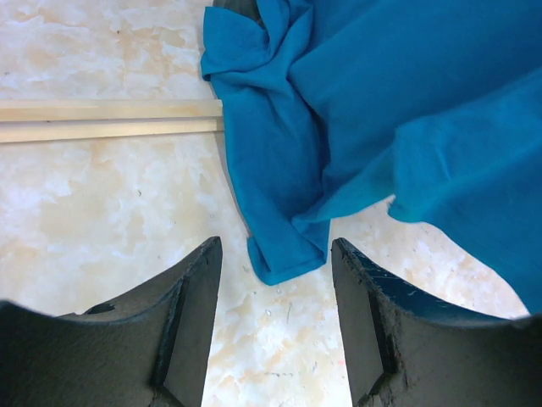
(1) Can you estimate how far point (186,329) is from point (306,270)? Use centimeters. Round it. Digits only.
Solution: 26
(2) At what distance from the camera does point (111,236) appear? Use centimeters. Round it. Digits only.
Solution: 29
(3) Guess how far point (186,329) is from the lens. Use centimeters. Round it. Digits only.
Solution: 9
(4) Work out how far point (143,349) is from the camera's viewpoint. Use centimeters. Round it. Digits only.
Solution: 7
